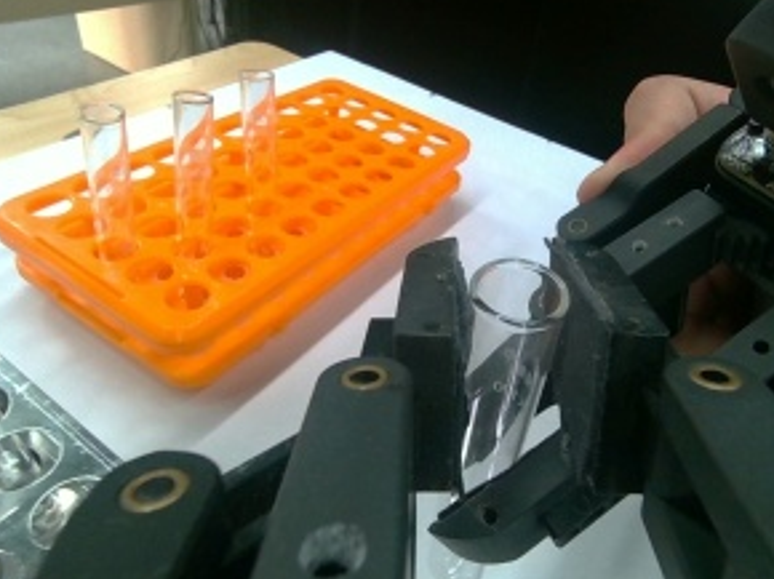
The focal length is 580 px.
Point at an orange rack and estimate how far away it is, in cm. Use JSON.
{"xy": [188, 308], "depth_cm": 24.5}
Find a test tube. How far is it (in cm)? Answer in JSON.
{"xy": [102, 113], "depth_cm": 20.8}
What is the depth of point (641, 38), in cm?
97.6
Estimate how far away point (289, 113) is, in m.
0.377
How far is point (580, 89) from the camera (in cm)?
107.6
